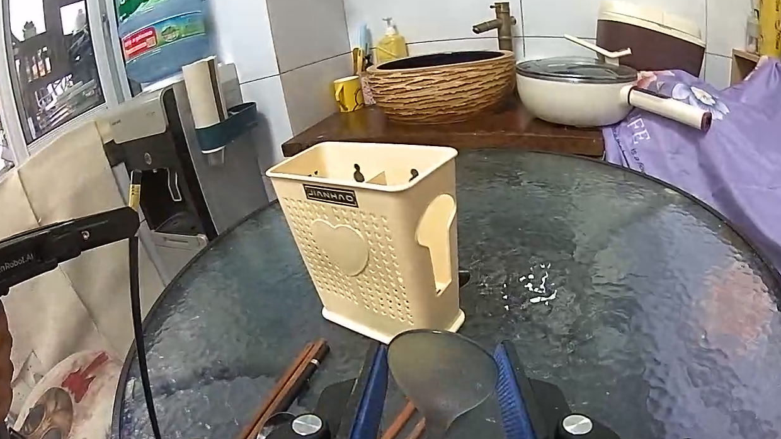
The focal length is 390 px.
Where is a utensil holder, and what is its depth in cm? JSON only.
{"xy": [371, 212], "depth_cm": 24.9}
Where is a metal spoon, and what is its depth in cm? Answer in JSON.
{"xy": [444, 374], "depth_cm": 15.1}
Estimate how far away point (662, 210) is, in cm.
47.1
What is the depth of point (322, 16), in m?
1.024
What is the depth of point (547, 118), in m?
0.795
